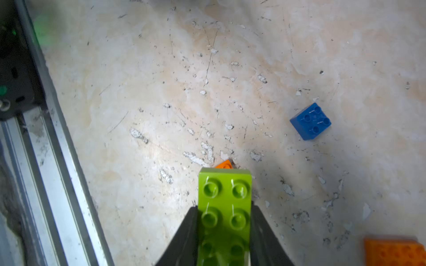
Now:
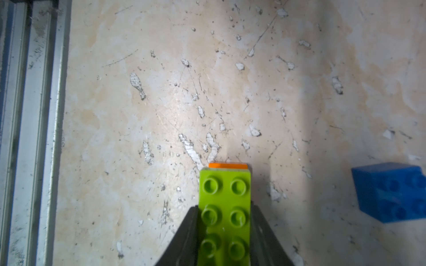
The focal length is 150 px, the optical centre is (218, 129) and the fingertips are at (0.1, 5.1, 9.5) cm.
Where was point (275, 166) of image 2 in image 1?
[250, 140]
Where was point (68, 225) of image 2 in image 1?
[127, 262]
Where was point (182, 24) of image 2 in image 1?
[153, 82]
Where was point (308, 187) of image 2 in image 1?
[273, 143]
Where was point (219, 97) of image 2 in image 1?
[198, 117]
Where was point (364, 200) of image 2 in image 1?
[301, 133]
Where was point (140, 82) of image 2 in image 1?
[140, 132]
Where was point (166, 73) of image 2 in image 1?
[156, 118]
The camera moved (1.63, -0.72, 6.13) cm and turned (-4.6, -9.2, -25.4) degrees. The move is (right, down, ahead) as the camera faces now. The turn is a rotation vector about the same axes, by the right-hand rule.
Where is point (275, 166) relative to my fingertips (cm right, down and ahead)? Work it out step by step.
Match in image 1: (250, 140)
Lens distortion: small, but non-square pixels can throw off triangulation
Estimated depth: about 12.5 cm
Right of the camera: about 4.7 cm
Down from the camera: about 2.8 cm
Offset = (right, down, depth) - fingertips = (4.7, 2.8, 12.5) - (0.1, 5.1, 9.5) = (4.6, -2.3, 3.0) cm
Between the fingers? no
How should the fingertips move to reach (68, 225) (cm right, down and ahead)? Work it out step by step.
Match in image 1: (127, 262)
Lens distortion: small
Without the rotation = (127, 262) rotated by (4.6, 9.2, 25.4) degrees = (123, 192)
Parallax in x = 123 - 68 = 55 px
Pixels from centre = 123 - 218 = -95 px
Depth = (focal length * move right - pixels from centre * move ahead) / parallax = (150 * 1.63 - (-95) * 6.13) / 55 = (244.5 - (-582.35)) / 55 = 826.85 / 55 = 15.0 cm
Right of the camera: about -15.1 cm
Down from the camera: about 9.0 cm
Offset = (right, down, depth) - fingertips = (-15.1, 9.0, 15.0) - (0.1, 5.1, 9.5) = (-15.2, 3.9, 5.5) cm
Between the fingers? no
